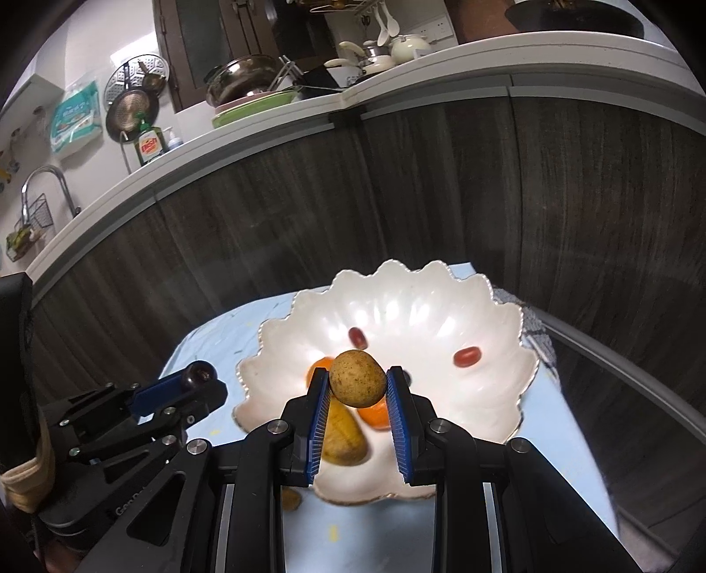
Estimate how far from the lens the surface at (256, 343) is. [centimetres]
40.2 centimetres.

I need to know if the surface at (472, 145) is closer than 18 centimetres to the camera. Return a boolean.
False

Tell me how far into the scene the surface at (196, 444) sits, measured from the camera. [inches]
2.4 inches.

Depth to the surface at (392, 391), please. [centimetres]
10.0 centimetres.

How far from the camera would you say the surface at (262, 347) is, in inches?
11.6 inches.

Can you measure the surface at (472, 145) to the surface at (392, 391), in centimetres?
37.1 centimetres.

